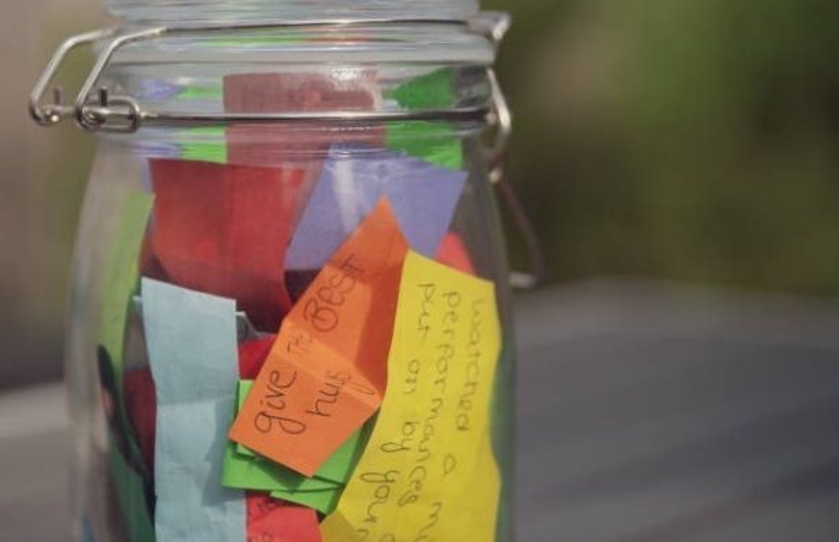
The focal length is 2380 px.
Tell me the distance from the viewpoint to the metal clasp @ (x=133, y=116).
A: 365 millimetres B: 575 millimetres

B

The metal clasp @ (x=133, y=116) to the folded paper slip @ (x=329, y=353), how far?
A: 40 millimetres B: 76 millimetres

B

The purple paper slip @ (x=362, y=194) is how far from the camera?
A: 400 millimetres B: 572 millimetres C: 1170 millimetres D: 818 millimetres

B

